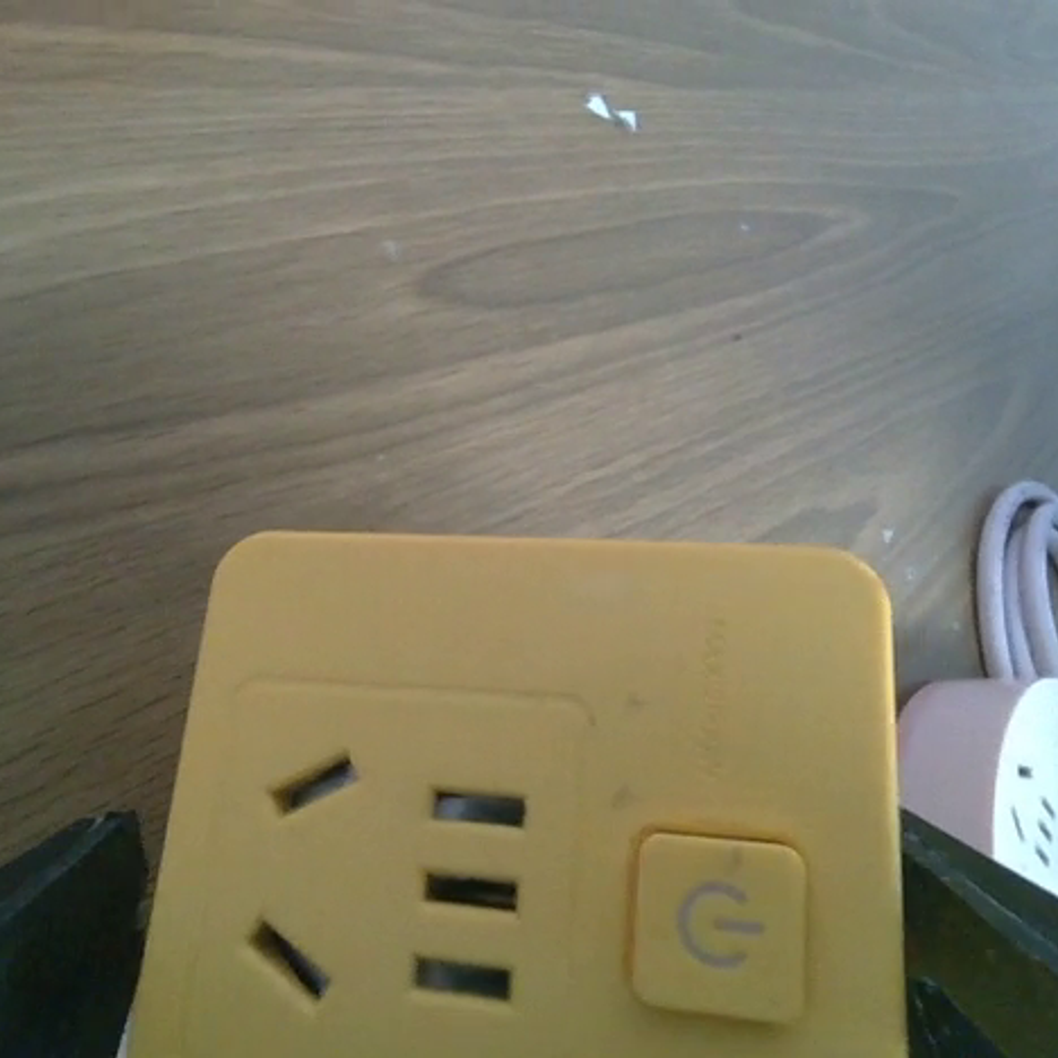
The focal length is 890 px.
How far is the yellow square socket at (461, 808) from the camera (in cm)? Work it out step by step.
Physical span ≈ 5.9 cm
Edges: (170, 808), (896, 808)
Span in pixels = 896 − 170 = 726 px
Depth = focal length × physical span ÷ span in pixels = 890 × 5.9 ÷ 726 = 7.2 cm
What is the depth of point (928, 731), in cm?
21.7
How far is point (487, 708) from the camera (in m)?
0.073
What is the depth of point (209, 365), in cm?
12.5
